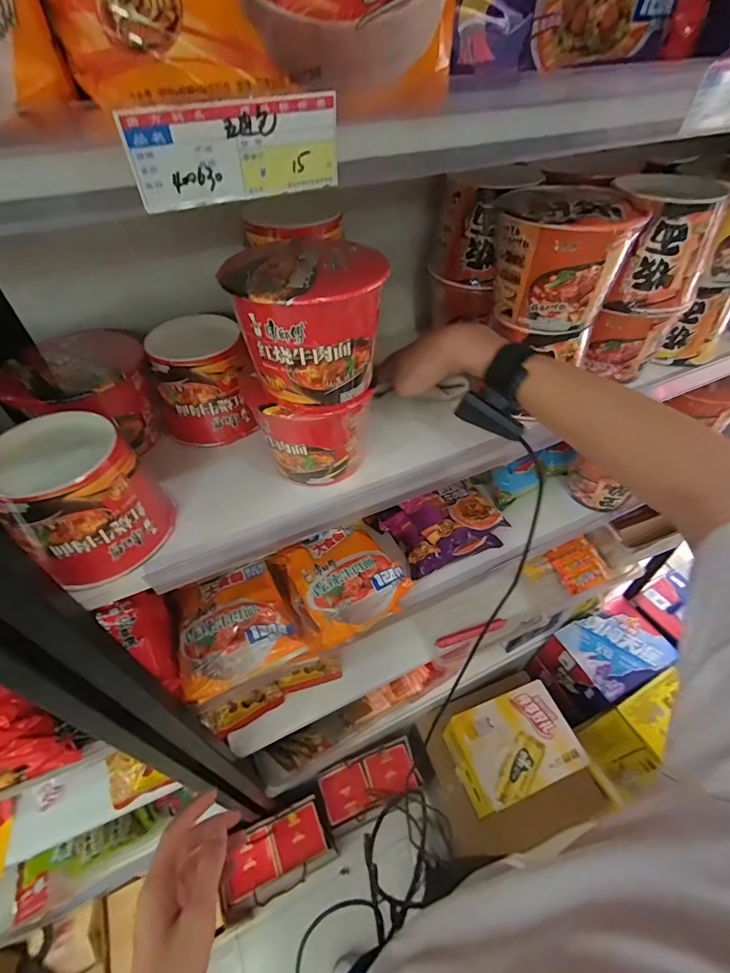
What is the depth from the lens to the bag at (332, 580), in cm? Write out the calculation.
Opposite edges: (297, 619), (402, 566)
Actual size across the view ≈ 17.7 cm
Size in pixels = sqrt((402 - 297)^2 + (619 - 566)^2) = 118 px
Focal length ≈ 430 px
Depth = focal length * actual size / size in pixels = 430 * 17.7 / 118 = 64.5 cm
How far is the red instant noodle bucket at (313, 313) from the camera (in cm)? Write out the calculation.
Opposite edges: (216, 275), (389, 275)
Actual size across the view ≈ 14.9 cm
Size in pixels = 389 - 216 = 173 px
Depth = focal length * actual size / size in pixels = 430 * 14.9 / 173 = 37.0 cm
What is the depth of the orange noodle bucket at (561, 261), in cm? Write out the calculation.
Opposite edges: (495, 218), (649, 218)
Actual size across the view ≈ 16.4 cm
Size in pixels = 649 - 495 = 154 px
Depth = focal length * actual size / size in pixels = 430 * 16.4 / 154 = 45.8 cm
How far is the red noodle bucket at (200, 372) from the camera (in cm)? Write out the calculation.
Opposite edges: (186, 316), (222, 445)
Actual size across the view ≈ 15.7 cm
Size in pixels = sqrt((222 - 186)^2 + (445 - 316)^2) = 134 px
Depth = focal length * actual size / size in pixels = 430 * 15.7 / 134 = 50.4 cm
